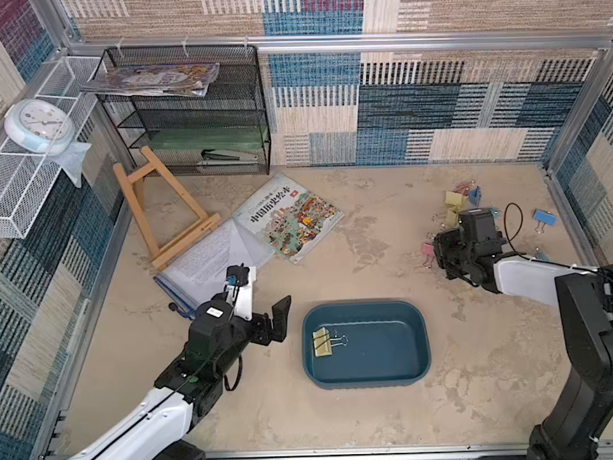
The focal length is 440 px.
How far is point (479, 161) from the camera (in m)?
1.265
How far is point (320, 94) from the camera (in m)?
1.091
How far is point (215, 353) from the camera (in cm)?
65.5
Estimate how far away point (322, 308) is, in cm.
91.7
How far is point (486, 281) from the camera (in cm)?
74.6
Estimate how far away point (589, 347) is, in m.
0.504
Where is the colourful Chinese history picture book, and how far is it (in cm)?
(287, 218), 111.5 cm
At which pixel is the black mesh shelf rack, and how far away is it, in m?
(222, 130), 1.115 m
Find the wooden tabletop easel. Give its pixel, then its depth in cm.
(205, 223), 105.3 cm
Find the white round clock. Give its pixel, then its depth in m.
(41, 126), 0.764 m
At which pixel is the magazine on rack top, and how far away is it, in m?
(168, 79), 0.882 m
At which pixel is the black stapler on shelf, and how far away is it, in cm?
(210, 156), 112.5 cm
